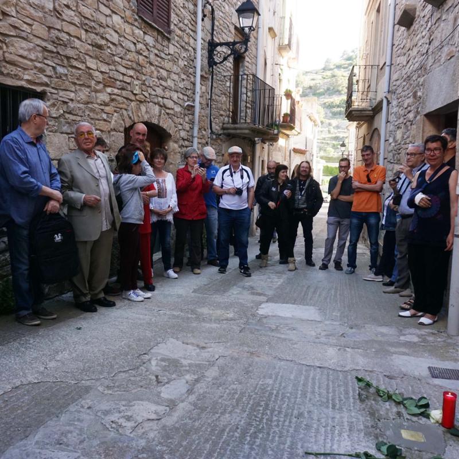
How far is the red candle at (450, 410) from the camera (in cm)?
248.4
